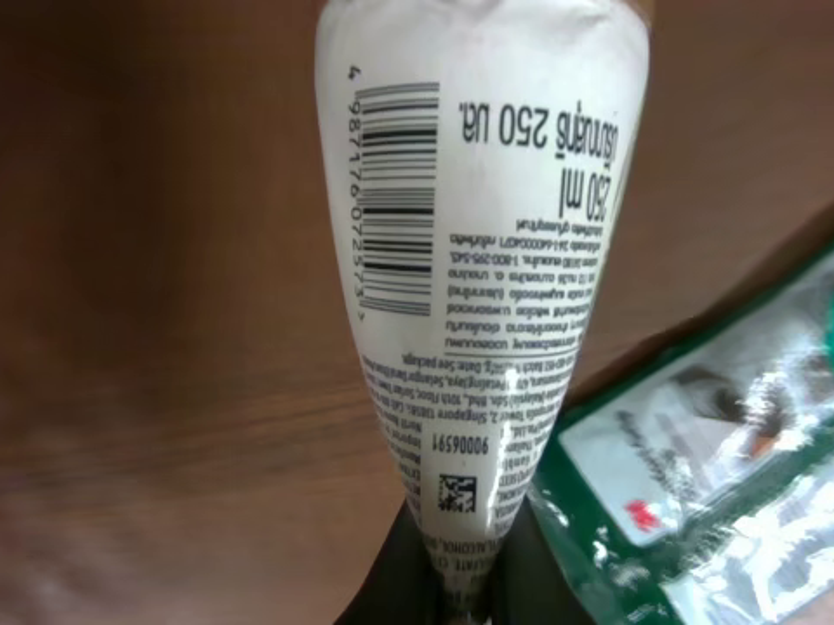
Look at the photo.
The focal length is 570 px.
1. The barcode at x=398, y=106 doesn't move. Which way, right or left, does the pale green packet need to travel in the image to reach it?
left
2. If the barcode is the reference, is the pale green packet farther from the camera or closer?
farther
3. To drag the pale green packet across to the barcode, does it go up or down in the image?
up
